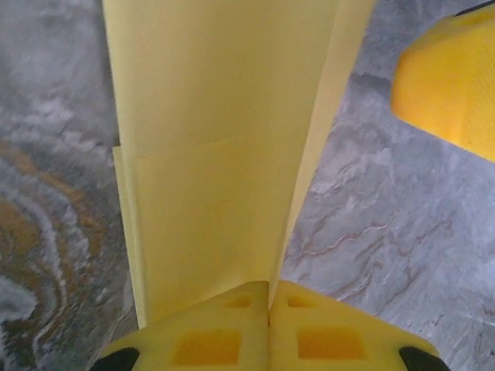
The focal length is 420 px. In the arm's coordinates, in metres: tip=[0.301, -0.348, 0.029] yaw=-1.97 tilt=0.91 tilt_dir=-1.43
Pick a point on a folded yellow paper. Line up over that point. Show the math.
Folded yellow paper: at (235, 52)
Going straight down, the gripper lands at: (229, 291)
Gap right in the image ≈ -0.001 m
Gap up in the image ≈ 0.057 m
Image right, in the arm's axes = (cos(yaw), sin(yaw)) = (cos(-1.97), sin(-1.97)) = (-0.389, -0.921)
Image up, in the arm's axes = (-sin(yaw), cos(yaw)) = (0.921, -0.389)
Move = gap right * image right + gap up * image up = -0.001 * (-0.389, -0.921) + 0.057 * (0.921, -0.389) = (0.053, -0.021) m
Goal = tip + move = (0.301, -0.348) + (0.053, -0.021) = (0.354, -0.369) m
Length of the move = sqrt(0.053^2 + (-0.021)^2) = 0.057 m
Lined up before the move (within 0.02 m)? 0.057 >= 0.02, so no
